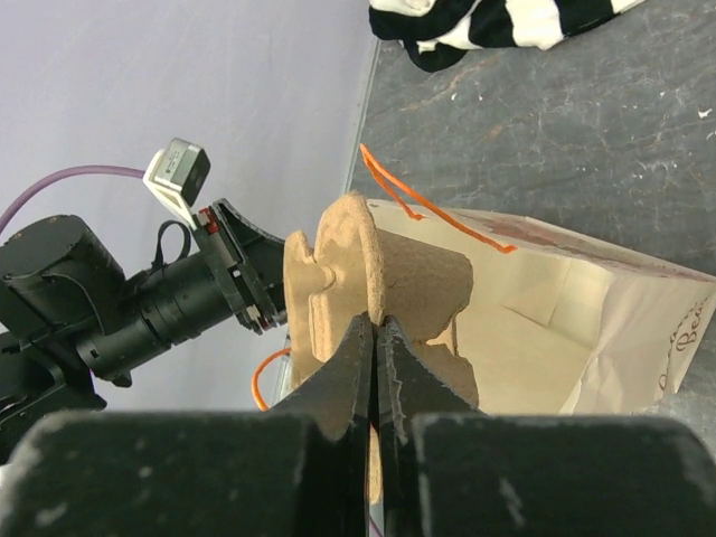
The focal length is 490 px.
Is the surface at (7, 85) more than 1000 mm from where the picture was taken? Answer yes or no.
No.
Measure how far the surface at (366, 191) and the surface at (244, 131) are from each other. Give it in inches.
8.4
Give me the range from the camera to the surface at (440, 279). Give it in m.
0.178
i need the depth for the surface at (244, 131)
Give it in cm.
77.1
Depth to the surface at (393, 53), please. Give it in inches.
30.6
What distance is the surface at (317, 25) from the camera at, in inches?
31.9
